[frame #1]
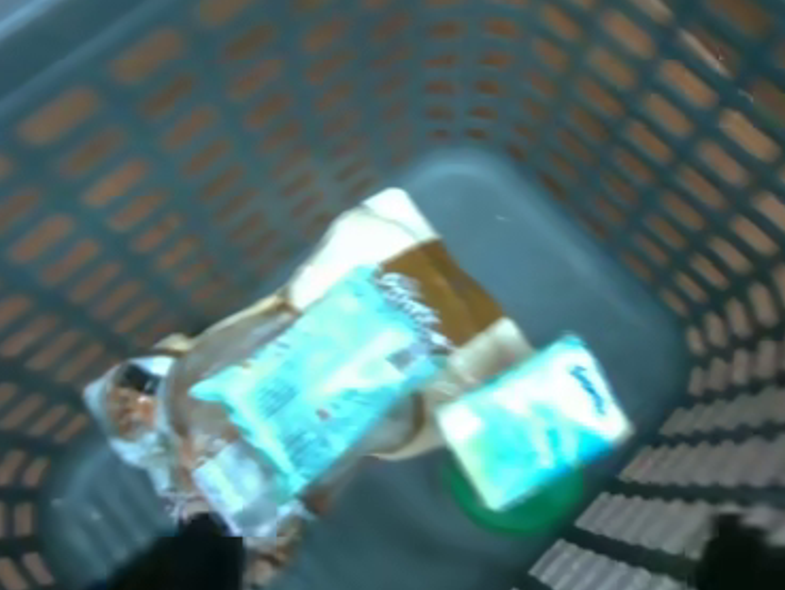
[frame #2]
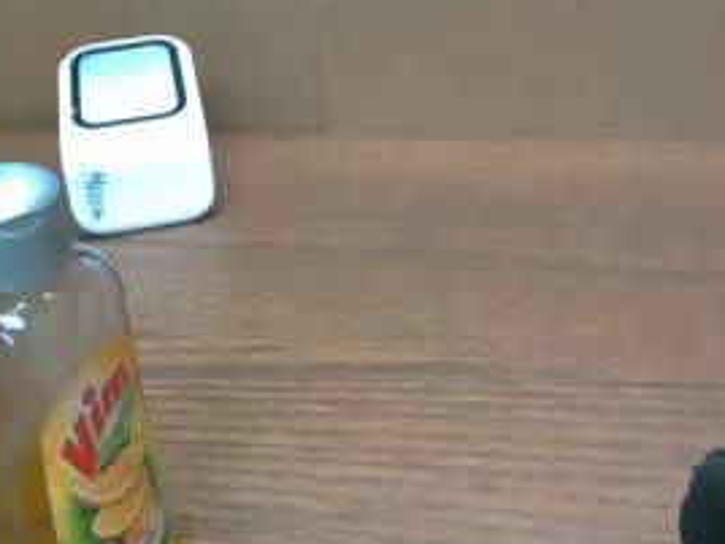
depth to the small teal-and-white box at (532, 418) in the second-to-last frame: 306 millimetres
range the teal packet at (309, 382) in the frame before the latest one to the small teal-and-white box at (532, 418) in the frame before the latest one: 125 millimetres
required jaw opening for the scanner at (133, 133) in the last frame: 90 millimetres
